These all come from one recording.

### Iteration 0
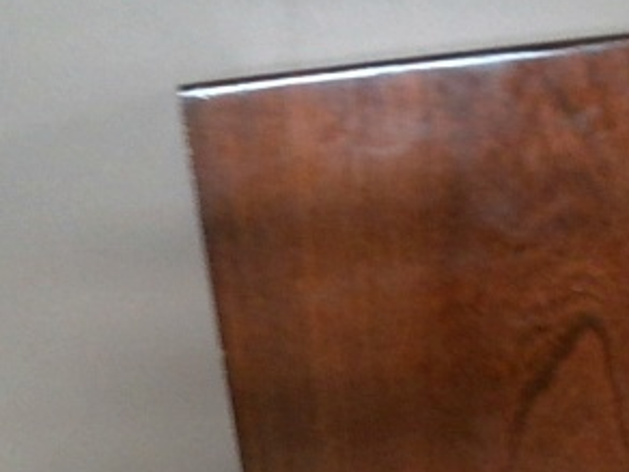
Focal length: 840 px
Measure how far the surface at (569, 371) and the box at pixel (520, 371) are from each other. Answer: Approx. 0.8 inches
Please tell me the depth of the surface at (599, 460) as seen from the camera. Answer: Approx. 14.3 inches
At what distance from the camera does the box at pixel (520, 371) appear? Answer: Approx. 14.0 inches
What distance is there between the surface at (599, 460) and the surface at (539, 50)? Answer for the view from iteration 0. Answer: Approx. 7.1 inches
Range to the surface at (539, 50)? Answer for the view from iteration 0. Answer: Approx. 12.9 inches

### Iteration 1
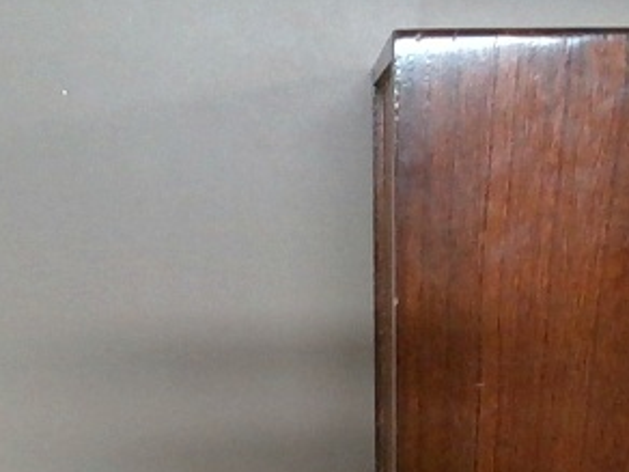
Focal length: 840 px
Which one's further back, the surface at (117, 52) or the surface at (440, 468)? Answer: The surface at (117, 52)
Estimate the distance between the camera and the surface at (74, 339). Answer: Approx. 22.7 inches
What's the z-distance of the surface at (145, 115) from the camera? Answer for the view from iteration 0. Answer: Approx. 21.6 inches
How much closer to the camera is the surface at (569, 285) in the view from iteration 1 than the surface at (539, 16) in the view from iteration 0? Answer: 6.7 inches
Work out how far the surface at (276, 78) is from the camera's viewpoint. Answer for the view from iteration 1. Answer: Approx. 21.8 inches
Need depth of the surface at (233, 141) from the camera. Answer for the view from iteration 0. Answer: Approx. 13.3 inches
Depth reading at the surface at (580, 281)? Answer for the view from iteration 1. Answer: Approx. 14.0 inches
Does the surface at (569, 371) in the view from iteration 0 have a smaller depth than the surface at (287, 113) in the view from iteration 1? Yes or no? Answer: Yes
